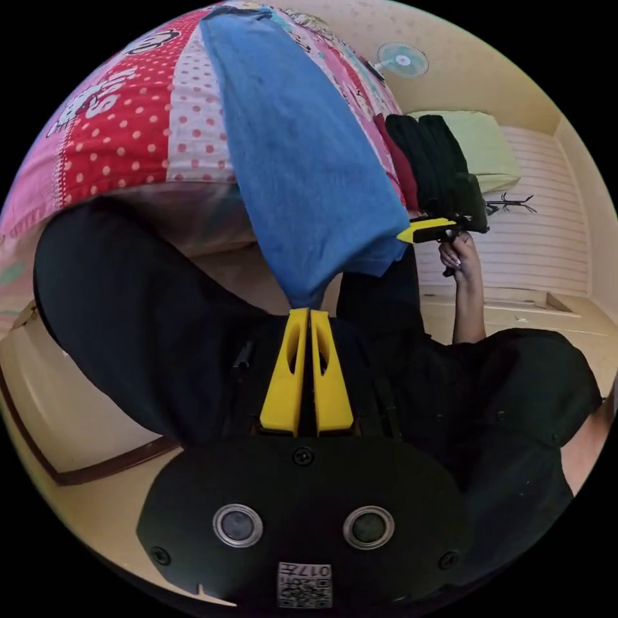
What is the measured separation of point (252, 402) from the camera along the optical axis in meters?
0.067

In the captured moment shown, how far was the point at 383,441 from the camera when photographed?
1.92 inches

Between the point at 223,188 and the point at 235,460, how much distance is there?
247mm

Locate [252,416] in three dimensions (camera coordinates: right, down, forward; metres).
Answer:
(-0.023, 0.039, 0.062)

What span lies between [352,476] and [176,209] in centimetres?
28.3

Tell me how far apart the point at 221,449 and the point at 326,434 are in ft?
0.124

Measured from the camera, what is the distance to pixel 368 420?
6.2 cm

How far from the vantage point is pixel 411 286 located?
44.1cm

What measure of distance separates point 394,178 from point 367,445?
1.895 feet

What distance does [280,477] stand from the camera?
4.0cm

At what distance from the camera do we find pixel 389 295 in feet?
1.381

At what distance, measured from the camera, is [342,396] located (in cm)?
7.0

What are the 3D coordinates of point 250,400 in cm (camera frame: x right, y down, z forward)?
(-2.5, 3.5, 6.7)

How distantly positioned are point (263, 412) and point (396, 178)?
62.6 centimetres

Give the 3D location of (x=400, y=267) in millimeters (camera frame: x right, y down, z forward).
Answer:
(242, -132, 453)

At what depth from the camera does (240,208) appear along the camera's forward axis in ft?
0.767

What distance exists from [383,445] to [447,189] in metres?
0.697

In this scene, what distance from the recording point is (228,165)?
145 millimetres
